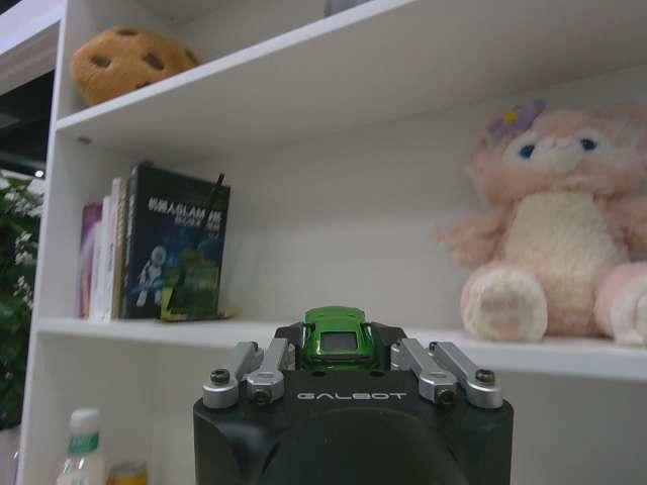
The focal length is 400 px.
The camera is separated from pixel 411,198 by 605 millimetres.
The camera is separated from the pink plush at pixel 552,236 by 386 millimetres.
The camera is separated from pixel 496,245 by 428 millimetres.
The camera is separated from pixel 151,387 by 822 millimetres.
